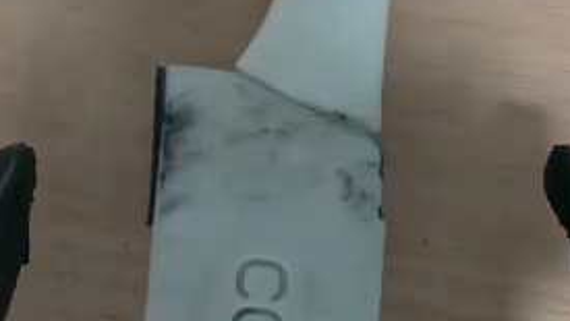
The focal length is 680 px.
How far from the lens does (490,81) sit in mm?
153

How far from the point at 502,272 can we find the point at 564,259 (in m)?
0.014

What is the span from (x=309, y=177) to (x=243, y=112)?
0.017 meters

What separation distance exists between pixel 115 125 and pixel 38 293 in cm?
3.8

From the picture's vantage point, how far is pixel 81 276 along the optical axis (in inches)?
5.32

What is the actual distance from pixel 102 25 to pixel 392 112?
65 millimetres

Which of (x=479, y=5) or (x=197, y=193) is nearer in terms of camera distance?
(x=197, y=193)

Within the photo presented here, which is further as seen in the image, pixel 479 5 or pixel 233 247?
pixel 479 5

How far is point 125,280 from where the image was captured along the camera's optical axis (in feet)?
0.446

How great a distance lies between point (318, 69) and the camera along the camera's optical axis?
0.132 m

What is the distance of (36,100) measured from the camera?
140 mm

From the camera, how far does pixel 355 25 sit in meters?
0.134

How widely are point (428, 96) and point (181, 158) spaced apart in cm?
5.9

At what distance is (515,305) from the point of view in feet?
0.478

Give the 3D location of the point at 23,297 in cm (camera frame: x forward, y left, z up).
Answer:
(13.3, 5.3, -2.8)

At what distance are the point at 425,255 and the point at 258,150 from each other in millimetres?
46

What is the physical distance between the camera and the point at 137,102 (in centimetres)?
14.3

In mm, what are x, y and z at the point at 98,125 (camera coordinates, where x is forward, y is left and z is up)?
(141, 39, 7)

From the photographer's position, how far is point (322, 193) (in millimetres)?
123

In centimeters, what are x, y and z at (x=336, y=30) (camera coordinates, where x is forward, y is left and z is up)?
(13.3, -1.0, 2.5)
